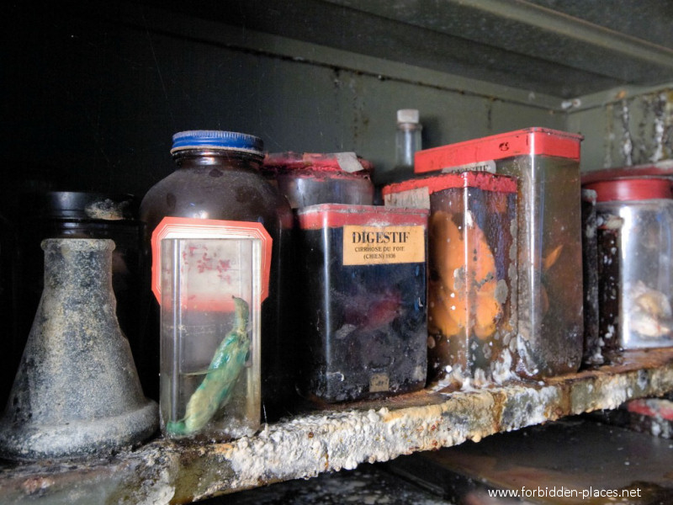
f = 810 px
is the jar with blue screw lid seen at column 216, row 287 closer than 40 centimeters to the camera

No.

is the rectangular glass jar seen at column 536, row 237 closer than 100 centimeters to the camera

Yes.

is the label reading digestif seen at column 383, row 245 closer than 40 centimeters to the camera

No.

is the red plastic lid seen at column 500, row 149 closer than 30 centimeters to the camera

No.

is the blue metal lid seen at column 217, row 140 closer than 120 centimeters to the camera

Yes.

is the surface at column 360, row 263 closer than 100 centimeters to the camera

Yes.

